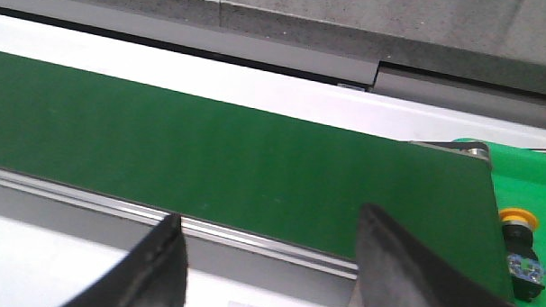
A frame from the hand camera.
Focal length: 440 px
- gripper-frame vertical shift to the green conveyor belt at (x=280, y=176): 11.2 cm down
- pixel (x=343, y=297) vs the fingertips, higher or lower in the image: lower
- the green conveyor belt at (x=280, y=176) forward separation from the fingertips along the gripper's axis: 24.9 cm
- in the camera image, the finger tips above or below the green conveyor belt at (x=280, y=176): below
